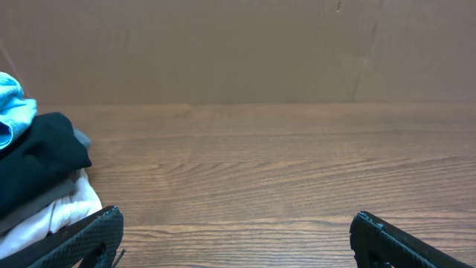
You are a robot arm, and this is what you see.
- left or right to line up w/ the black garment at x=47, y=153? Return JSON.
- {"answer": "left"}
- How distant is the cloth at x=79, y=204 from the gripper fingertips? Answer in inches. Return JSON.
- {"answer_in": 10.7}
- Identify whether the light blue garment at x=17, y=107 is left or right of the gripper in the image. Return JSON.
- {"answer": "left"}
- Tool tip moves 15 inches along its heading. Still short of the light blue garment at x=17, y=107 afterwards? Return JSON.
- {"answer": false}
